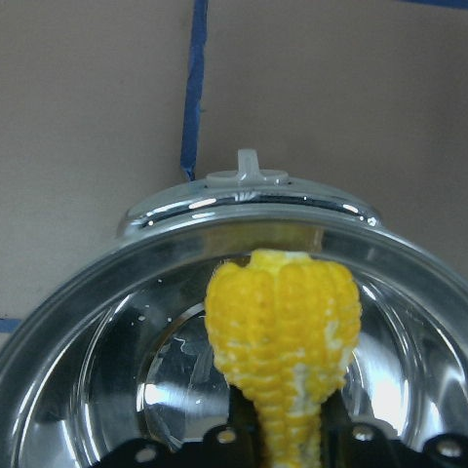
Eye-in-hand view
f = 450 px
Q: How far in front of the end effector tip, along its axis, is the lid at pixel (x=107, y=366)?
A: 8.5 cm
Q: Would the gripper have to move left or right to meet the lid at pixel (x=107, y=366)?
A: left
